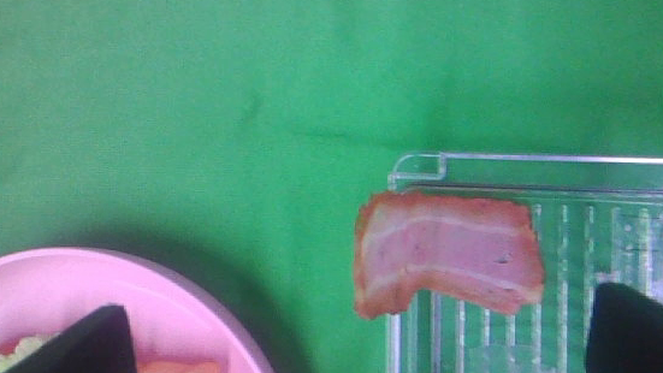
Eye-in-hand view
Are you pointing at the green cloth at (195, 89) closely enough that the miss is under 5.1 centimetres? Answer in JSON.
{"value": false}
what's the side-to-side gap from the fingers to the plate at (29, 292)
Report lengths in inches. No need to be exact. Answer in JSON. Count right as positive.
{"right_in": -6}
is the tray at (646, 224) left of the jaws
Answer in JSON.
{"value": false}
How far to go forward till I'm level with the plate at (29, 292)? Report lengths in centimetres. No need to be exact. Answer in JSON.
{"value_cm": 16}
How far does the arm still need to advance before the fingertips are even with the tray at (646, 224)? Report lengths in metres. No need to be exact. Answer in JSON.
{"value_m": 0.13}
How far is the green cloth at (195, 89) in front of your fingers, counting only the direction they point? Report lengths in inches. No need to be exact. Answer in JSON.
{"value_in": 8}
